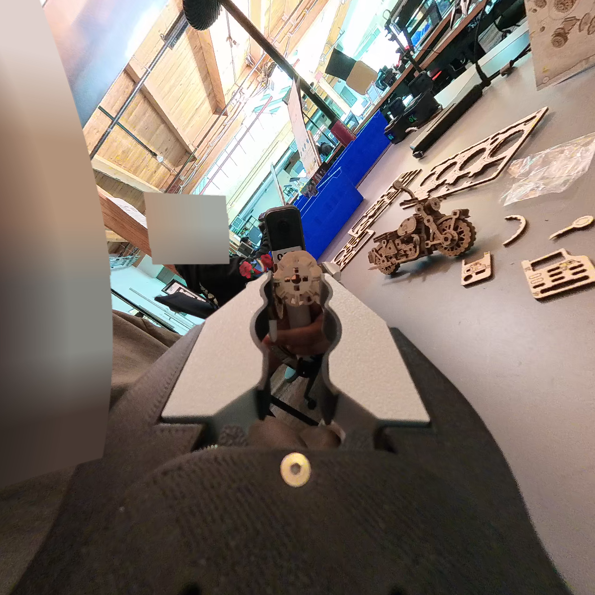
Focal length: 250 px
- 3D distance between point column 112, row 154 and point column 314, row 376 (inches): 191.9
- estimated depth of point column 112, row 154 (inches): 144.8
- point column 418, row 99 z distance from camera (inches): 25.1
- point column 388, row 250 observed depth (inches): 11.6
- lens-to-point column 341, row 482 distance (inches): 1.9
- distance camera to point column 274, row 425 (inches): 11.0
